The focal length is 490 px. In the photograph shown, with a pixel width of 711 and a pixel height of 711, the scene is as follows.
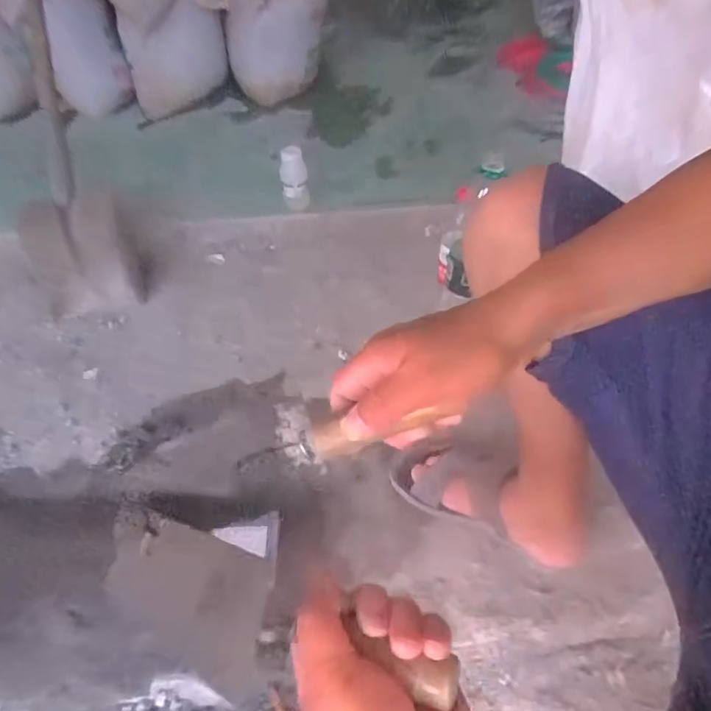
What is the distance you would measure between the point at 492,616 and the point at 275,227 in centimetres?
85.2

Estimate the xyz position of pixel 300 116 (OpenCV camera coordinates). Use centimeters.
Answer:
(-15.6, -68.1, 140.9)

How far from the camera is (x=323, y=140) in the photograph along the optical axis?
141.5cm

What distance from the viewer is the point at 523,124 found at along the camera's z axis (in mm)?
1400

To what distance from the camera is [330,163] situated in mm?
1339

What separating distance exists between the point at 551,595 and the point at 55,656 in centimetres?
60.3

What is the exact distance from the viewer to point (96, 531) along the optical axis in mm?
667

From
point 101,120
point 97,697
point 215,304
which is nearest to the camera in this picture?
point 97,697

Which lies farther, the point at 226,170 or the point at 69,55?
the point at 226,170

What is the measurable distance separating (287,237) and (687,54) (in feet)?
2.490

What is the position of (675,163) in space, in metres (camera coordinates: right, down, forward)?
(0.438, -0.262, 0.676)

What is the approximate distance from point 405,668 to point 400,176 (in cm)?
132.0

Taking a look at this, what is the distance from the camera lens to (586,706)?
22.21 inches

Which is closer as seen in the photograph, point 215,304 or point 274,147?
point 215,304

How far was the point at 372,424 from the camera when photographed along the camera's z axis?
0.297 m

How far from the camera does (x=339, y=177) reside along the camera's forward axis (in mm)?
1386

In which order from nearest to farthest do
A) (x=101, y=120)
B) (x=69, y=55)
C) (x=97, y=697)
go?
1. (x=97, y=697)
2. (x=69, y=55)
3. (x=101, y=120)

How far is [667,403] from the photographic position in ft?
1.274

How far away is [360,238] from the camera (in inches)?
44.42

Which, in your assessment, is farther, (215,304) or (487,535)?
(215,304)

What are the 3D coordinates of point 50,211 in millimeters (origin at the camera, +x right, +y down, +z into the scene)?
(-552, -260, 894)

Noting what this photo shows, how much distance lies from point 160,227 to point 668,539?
103.7 centimetres

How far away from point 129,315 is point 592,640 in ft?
3.064
